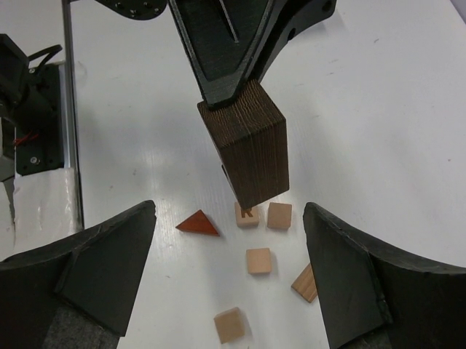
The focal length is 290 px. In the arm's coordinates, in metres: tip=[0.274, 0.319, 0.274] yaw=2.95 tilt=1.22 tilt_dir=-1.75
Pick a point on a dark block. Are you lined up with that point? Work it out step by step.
Dark block: at (251, 142)
Where the gripper would land if lowered vertically: (243, 250)
Offset right in the picture ≈ 0.013 m
Offset up in the picture ≈ 0.018 m
Picture right, in the arm's axes = (cos(yaw), sin(yaw)) = (cos(2.95), sin(2.95)) = (-0.982, 0.190)
Picture up, in the arm's axes = (-sin(yaw), cos(yaw)) = (-0.190, -0.982)
Move = offset right · picture right + offset up · picture up = 0.013 · (-0.982, 0.190) + 0.018 · (-0.190, -0.982) = (-0.016, -0.015) m
Goal = tip + move = (0.274, 0.319) + (-0.016, -0.015) = (0.258, 0.304) m
Length of the move = √((-0.016)² + (-0.015)²) = 0.022 m
Lined up (within 0.02 m)? 0.022 ≥ 0.02, so no
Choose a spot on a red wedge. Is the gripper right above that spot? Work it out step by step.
Red wedge: at (196, 223)
Where the gripper would land if lowered vertically: (243, 250)
Offset right in the picture ≈ -0.061 m
Offset up in the picture ≈ 0.033 m
Picture right, in the arm's axes = (cos(yaw), sin(yaw)) = (cos(2.95), sin(2.95)) = (-0.982, 0.190)
Picture up, in the arm's axes = (-sin(yaw), cos(yaw)) = (-0.190, -0.982)
Move = offset right · picture right + offset up · picture up = -0.061 · (-0.982, 0.190) + 0.033 · (-0.190, -0.982) = (0.054, -0.044) m
Goal = tip + move = (0.274, 0.319) + (0.054, -0.044) = (0.328, 0.275) m
Length of the move = √(0.054² + (-0.044)²) = 0.070 m
Lined up (within 0.02 m)? 0.070 ≥ 0.02, so no
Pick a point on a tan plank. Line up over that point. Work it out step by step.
Tan plank: at (306, 283)
Where the gripper would land if lowered vertically: (243, 250)
Offset right in the picture ≈ 0.080 m
Offset up in the picture ≈ -0.043 m
Picture right, in the arm's axes = (cos(yaw), sin(yaw)) = (cos(2.95), sin(2.95)) = (-0.982, 0.190)
Picture up, in the arm's axes = (-sin(yaw), cos(yaw)) = (-0.190, -0.982)
Move = offset right · picture right + offset up · picture up = 0.080 · (-0.982, 0.190) + (-0.043) · (-0.190, -0.982) = (-0.070, 0.057) m
Goal = tip + move = (0.274, 0.319) + (-0.070, 0.057) = (0.204, 0.376) m
Length of the move = √((-0.070)² + 0.057²) = 0.090 m
Lined up before moving (within 0.02 m)? 0.090 ≥ 0.02, so no
